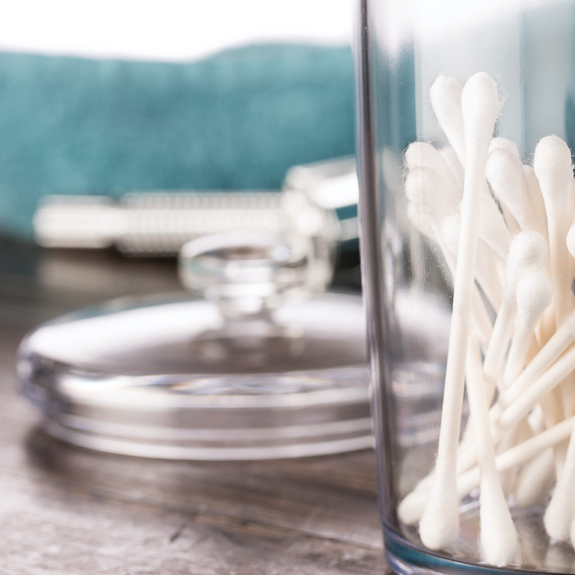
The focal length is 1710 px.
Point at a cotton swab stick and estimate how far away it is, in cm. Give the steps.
Position in the image: (463, 297)
Edge pixels: (437, 547), (481, 73)
Apparent size = √((481 − 437)² + (547 − 73)²) = 476 px
True size ≈ 7.6 cm
Depth = focal length × true size ÷ apparent size = 1710 × 7.6 ÷ 476 = 27.3 cm
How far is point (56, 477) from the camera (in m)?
0.354
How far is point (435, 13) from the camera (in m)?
0.268
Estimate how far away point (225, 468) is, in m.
0.359
